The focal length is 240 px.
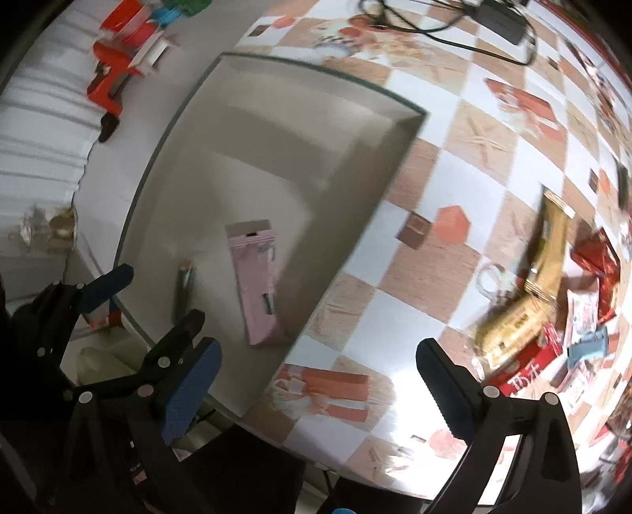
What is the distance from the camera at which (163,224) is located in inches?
8.31

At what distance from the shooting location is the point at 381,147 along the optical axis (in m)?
0.166

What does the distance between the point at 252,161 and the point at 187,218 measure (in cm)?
8.3

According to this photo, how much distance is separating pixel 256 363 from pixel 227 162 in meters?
0.179

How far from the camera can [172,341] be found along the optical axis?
0.327 ft

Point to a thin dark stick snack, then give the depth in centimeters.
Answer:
(183, 288), 20.3 centimeters

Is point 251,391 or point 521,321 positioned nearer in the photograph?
point 521,321

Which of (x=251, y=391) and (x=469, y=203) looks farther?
(x=251, y=391)

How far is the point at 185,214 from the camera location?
0.204 meters

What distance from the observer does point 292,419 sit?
0.200 metres

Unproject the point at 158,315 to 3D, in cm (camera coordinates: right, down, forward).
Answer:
(-17.2, 4.9, 21.7)

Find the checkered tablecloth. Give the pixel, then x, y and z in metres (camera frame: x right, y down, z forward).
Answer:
(454, 174), at (0.106, -0.074, 0.158)

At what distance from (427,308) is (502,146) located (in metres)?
0.156

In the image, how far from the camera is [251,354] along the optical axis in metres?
0.199

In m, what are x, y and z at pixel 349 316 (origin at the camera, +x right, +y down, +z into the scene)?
(0.024, 0.036, 0.184)

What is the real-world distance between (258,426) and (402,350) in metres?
0.163

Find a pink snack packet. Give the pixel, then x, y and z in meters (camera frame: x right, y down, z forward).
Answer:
(257,288), at (-0.048, 0.014, 0.185)

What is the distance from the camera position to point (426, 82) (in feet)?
0.497

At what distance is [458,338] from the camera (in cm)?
16.7
